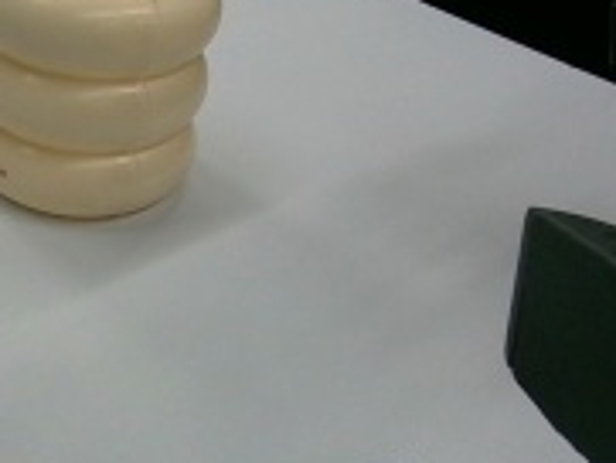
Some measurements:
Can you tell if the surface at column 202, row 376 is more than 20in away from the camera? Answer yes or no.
no
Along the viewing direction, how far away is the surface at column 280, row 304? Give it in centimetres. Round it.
29cm
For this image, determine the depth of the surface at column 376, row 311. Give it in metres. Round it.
0.30m
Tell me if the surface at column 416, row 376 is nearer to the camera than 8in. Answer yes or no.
no
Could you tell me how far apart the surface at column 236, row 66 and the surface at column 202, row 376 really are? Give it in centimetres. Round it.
25cm
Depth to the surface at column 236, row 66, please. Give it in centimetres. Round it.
45cm
